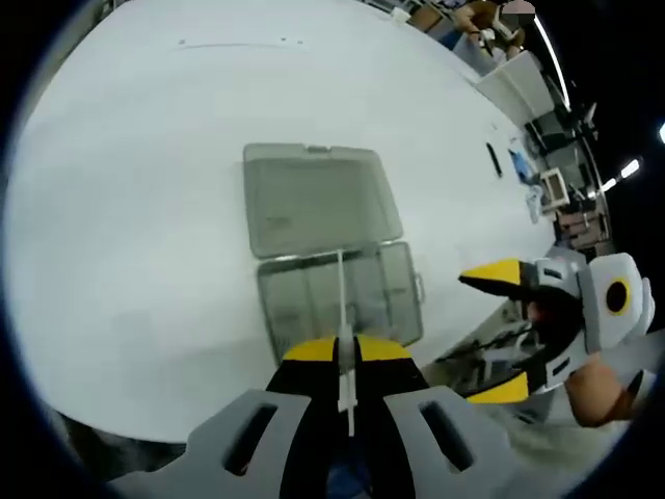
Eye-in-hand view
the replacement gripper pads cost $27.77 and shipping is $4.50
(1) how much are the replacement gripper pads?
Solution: the replacement gripper pads cost $27.77.
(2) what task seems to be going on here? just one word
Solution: packing
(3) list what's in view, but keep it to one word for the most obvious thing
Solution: table
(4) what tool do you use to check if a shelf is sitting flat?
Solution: a spirit level
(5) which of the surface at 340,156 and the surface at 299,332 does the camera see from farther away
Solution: Of the surface at 340,156 and the surface at 299,332, the more distant from the viewpoint is the surface at 340,156.
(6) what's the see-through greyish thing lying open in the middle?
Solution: it's a clear plastic case with a hinged lid and compartments.
